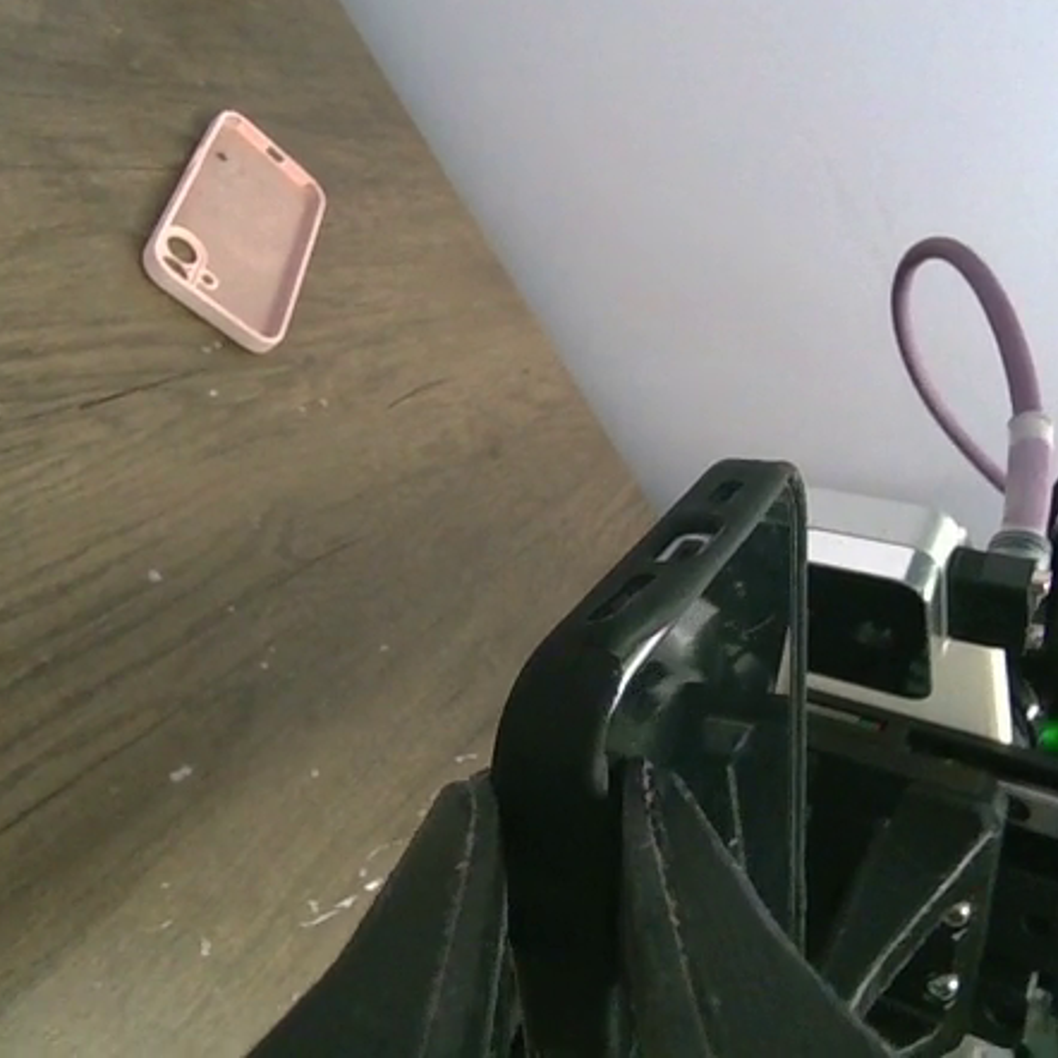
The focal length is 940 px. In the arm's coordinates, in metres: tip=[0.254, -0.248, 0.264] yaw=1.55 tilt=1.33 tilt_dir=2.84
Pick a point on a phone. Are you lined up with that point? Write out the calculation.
Phone: pixel (676, 669)
Going straight down, the gripper lands: left of the image
Offset right in the image: about 0.019 m
Offset up in the image: about 0.027 m
Image right, in the arm's axes = (cos(yaw), sin(yaw)) = (cos(1.55), sin(1.55)) = (0.021, 1.000)
Image up, in the arm's axes = (-sin(yaw), cos(yaw)) = (-1.000, 0.021)
Move = offset right * image right + offset up * image up = 0.019 * (0.021, 1.000) + 0.027 * (-1.000, 0.021) = (-0.027, 0.020) m
Goal = tip + move = (0.254, -0.248) + (-0.027, 0.020) = (0.227, -0.228) m
Distance to move = sqrt((-0.027)^2 + 0.020^2) = 0.034 m
Lined up (within 0.02 m)? 0.034 >= 0.02, so no
